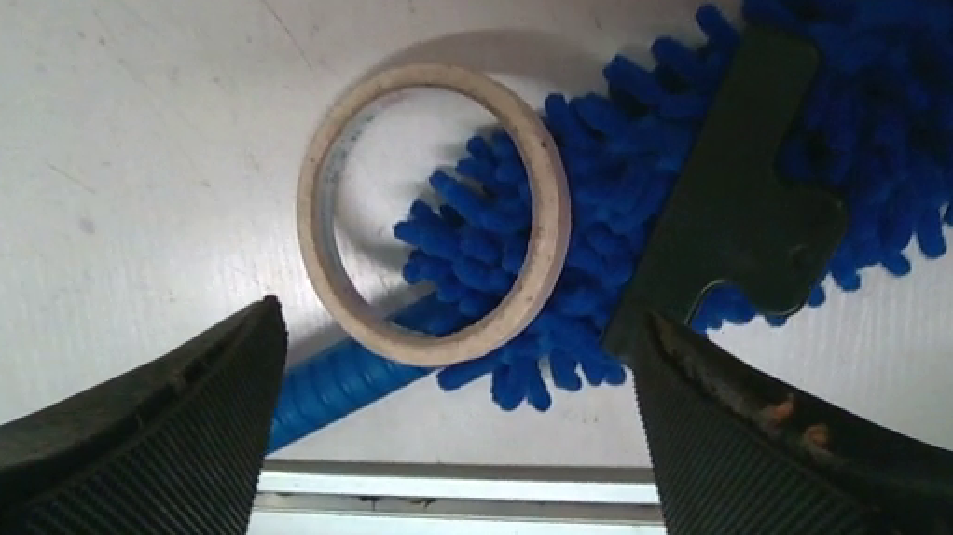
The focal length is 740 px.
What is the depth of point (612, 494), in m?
0.28
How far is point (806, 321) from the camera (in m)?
0.25
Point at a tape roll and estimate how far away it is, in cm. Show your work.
Location: (403, 345)
Opposite edges: (406, 66), (460, 361)
Size in the image = √((460 − 406)² + (361 − 66)²) = 300 px
Physical size ≈ 9.2 cm
Depth = focal length × physical size ÷ size in the image = 740 × 9.2 ÷ 300 = 22.7 cm
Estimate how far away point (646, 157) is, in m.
0.21
